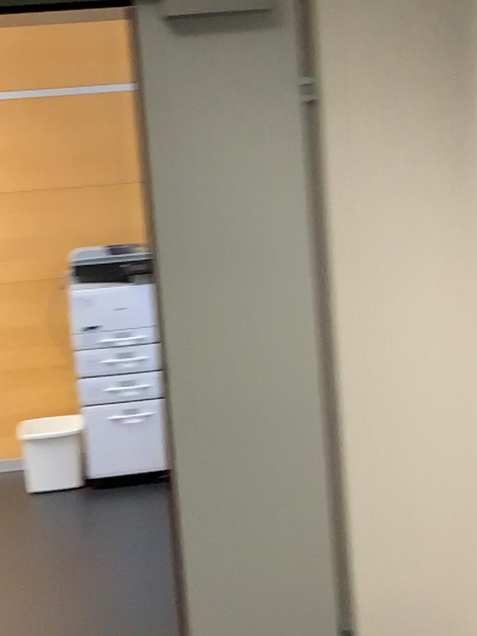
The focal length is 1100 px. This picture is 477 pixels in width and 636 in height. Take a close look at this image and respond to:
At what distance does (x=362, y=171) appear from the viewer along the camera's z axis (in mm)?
2962

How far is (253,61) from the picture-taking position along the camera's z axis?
287cm

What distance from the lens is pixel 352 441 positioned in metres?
3.04

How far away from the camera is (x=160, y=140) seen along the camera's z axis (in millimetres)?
2859

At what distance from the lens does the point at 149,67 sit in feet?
9.29

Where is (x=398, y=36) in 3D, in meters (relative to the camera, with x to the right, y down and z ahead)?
(0.42, -0.74, 2.94)

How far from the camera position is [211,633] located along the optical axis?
3000mm

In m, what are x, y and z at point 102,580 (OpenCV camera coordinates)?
(-0.55, 1.06, 4.42)

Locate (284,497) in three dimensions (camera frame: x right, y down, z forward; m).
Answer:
(0.13, 0.49, 3.02)

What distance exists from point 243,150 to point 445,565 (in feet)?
4.20

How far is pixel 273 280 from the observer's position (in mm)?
2946

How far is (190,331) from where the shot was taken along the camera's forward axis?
9.60 feet

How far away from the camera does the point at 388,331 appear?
3.02 metres
